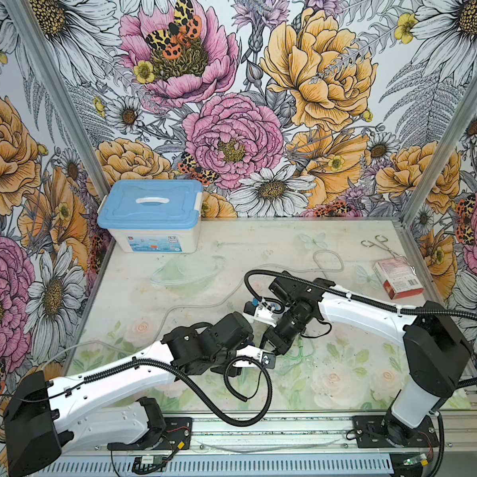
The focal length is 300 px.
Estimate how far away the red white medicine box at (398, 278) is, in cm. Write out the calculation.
True span ≈ 13.9 cm
Edge pixels: (389, 259), (407, 296)
Span in pixels = √((407 - 389)² + (296 - 259)²) = 41 px
Depth = focal length · true span / span in pixels = 300 · 13.9 / 41 = 101.7 cm
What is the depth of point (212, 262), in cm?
110.4
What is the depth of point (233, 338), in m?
0.58
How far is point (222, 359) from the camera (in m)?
0.62
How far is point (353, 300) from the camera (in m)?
0.57
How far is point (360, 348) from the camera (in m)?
0.91
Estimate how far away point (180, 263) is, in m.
1.10
